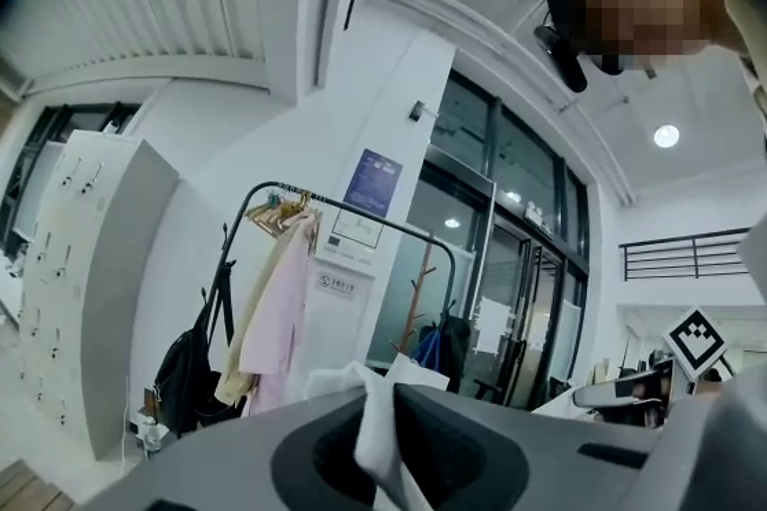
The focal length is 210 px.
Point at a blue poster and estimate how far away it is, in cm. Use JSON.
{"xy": [373, 186], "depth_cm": 131.3}
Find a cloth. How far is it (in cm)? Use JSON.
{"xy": [272, 337], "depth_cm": 54.5}
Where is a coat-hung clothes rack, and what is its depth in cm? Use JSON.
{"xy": [440, 243], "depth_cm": 102.4}
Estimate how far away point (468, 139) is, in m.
2.23
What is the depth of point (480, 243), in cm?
200.2
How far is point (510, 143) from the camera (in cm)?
251.6
